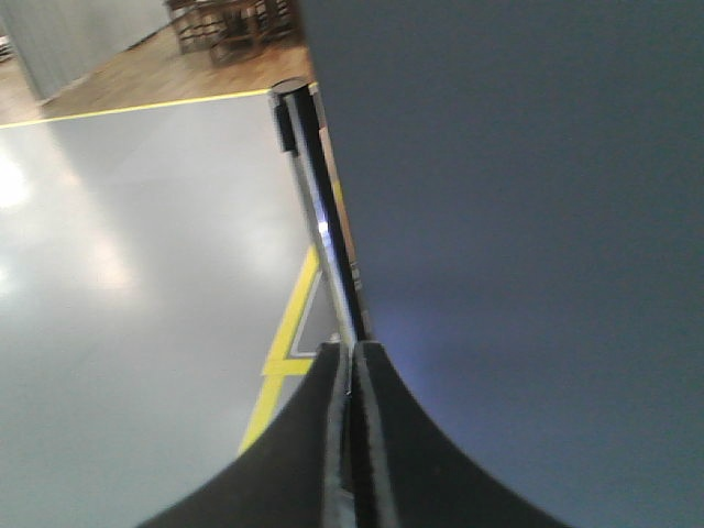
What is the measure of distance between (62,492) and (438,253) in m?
1.471

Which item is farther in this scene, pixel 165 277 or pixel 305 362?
pixel 165 277

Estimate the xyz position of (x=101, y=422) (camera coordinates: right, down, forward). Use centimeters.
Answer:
(-75.6, 52.4, 163.8)

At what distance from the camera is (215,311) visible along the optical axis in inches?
74.67

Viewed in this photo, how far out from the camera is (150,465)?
148.6 centimetres

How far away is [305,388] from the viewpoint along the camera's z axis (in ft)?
0.311

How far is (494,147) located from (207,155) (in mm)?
2665

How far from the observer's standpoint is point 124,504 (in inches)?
55.32

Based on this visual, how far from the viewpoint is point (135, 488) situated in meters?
1.436

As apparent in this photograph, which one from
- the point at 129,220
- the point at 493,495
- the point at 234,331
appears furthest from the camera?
the point at 129,220

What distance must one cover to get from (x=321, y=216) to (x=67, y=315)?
1.572 m

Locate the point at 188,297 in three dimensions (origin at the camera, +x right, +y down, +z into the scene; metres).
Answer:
(-0.605, 0.184, 1.981)

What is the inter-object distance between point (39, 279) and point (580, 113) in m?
2.423

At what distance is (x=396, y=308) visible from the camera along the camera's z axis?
19.29 inches

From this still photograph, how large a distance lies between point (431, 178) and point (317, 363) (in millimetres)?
311

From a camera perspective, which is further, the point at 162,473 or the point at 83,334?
the point at 83,334

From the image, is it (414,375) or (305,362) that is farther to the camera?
(305,362)

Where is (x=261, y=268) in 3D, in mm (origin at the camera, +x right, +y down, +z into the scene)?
(-345, 81, 1989)

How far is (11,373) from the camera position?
1864 millimetres

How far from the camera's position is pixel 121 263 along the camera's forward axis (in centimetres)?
224.0

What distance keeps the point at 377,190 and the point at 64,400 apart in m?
1.692

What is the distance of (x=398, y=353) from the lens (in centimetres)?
53.3

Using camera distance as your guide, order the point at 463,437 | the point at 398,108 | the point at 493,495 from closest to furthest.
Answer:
the point at 493,495 → the point at 398,108 → the point at 463,437
